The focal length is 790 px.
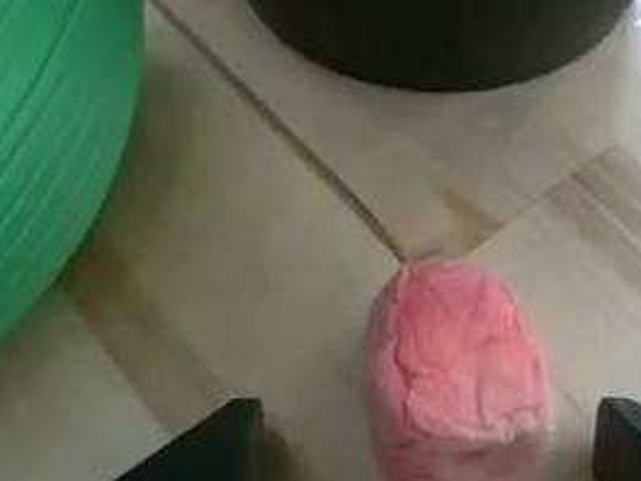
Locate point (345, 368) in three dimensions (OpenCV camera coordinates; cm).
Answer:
(0.4, 1.9, 11.7)

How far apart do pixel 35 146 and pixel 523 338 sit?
6.6cm

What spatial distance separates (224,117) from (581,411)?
0.077 metres

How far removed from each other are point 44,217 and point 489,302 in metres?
0.058

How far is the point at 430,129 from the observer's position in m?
0.138

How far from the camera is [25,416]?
4.57 inches

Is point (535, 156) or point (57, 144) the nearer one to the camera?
point (57, 144)

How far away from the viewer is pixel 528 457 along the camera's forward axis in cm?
9.9

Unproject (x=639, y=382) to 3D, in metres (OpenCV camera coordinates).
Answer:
(0.047, 0.021, 0.112)

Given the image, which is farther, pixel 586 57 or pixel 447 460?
pixel 586 57

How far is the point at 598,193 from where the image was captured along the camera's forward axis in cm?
13.0

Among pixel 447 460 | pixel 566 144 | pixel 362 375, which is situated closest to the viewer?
pixel 447 460

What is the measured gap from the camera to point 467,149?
13.6 cm

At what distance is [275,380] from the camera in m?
0.116

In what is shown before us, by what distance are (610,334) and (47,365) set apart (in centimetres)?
8.5

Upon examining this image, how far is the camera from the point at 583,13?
13.1 cm

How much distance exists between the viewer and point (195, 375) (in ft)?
0.386

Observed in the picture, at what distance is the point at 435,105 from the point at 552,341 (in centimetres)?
4.8

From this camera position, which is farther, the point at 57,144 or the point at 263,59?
the point at 263,59

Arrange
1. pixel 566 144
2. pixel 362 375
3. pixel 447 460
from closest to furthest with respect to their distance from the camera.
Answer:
pixel 447 460 → pixel 362 375 → pixel 566 144

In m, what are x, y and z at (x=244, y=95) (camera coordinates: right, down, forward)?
(-0.013, -0.025, 0.144)

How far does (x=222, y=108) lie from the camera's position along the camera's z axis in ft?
0.467

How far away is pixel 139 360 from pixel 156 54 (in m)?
0.059
